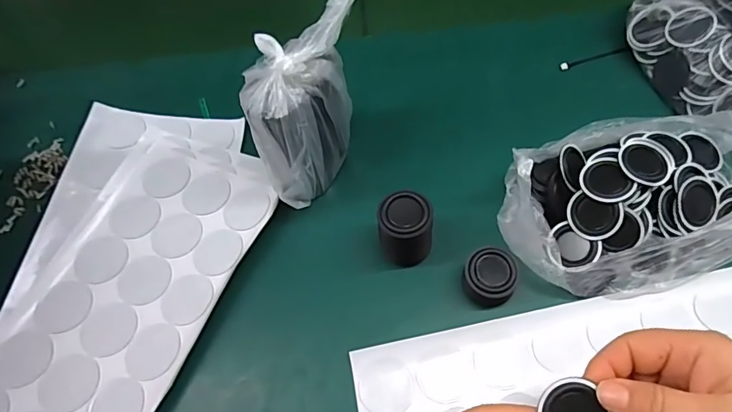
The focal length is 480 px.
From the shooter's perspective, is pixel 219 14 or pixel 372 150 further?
pixel 219 14

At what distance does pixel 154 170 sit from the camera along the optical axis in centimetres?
43.6

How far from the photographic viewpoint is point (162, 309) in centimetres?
37.3

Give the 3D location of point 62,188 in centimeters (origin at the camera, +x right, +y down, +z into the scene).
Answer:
(-25.2, -1.5, 42.5)

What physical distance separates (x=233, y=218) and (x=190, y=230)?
36 millimetres

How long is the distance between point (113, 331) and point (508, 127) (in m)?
0.367

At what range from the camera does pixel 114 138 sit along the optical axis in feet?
1.471

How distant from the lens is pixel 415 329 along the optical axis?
35.8 centimetres

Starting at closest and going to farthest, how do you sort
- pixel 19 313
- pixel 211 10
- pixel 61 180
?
pixel 19 313, pixel 61 180, pixel 211 10

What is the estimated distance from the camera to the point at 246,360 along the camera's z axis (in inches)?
13.76

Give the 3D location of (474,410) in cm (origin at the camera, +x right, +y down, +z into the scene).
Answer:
(6.0, 11.2, 25.5)

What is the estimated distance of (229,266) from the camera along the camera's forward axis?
0.377 meters

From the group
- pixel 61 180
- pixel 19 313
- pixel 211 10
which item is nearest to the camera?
pixel 19 313

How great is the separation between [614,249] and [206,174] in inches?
13.36

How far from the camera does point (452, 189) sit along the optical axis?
0.413 meters

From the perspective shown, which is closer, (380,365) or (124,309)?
(380,365)

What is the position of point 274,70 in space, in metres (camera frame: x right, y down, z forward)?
(-0.059, -0.089, 0.321)

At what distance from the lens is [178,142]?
449mm

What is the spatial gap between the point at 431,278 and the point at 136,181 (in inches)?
10.48

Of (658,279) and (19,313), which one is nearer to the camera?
(658,279)

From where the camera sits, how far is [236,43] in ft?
3.672

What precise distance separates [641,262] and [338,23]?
272 millimetres

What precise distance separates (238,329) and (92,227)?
6.20 inches
